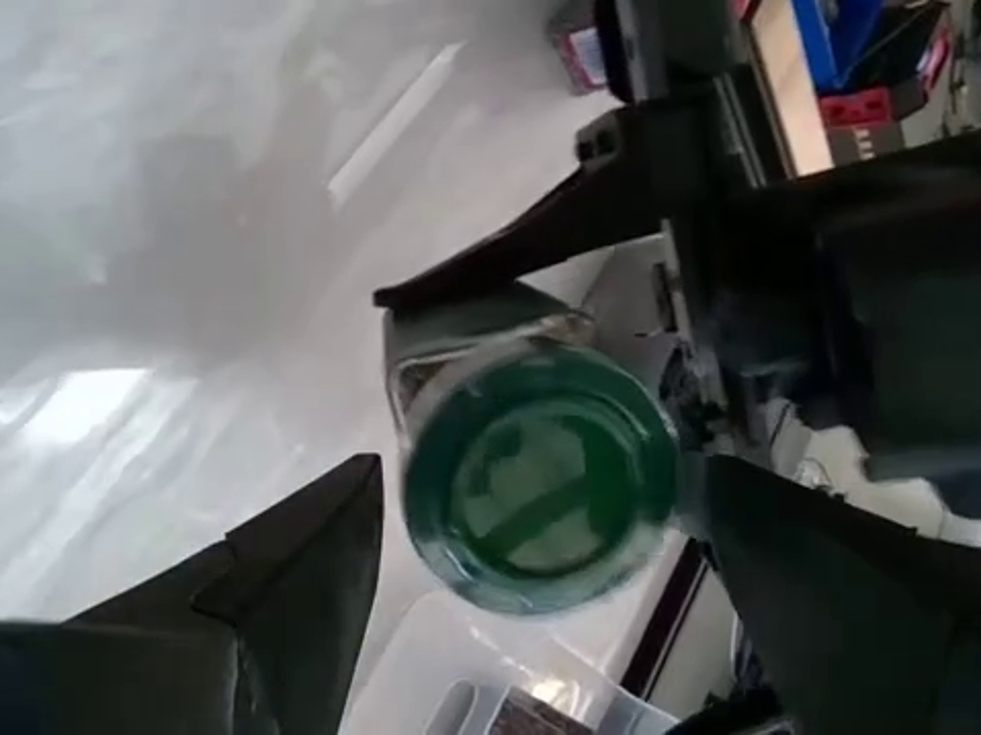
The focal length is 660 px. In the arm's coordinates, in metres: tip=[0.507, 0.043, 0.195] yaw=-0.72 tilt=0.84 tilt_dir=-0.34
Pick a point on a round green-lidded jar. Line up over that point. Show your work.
Round green-lidded jar: at (539, 486)
Spot straight below the gripper: (549, 482)
Gap right in the image ≈ -0.001 m
Gap up in the image ≈ -0.001 m
Image right, in the arm's axes = (cos(yaw), sin(yaw)) = (cos(-0.72), sin(-0.72)) = (0.752, -0.659)
Image up, in the arm's axes = (-sin(yaw), cos(yaw)) = (0.659, 0.752)
Move = gap right × image right + gap up × image up = -0.001 × (0.752, -0.659) + (-0.001) × (0.659, 0.752) = (-0.001, 0.000) m
Target = tip + move = (0.507, 0.043) + (-0.001, 0.000) = (0.506, 0.043) m
Distance to move = √((-0.001)² + 0.000²) = 0.001 m
Lined up before the move (within 0.02 m)? 0.001 < 0.02, so yes
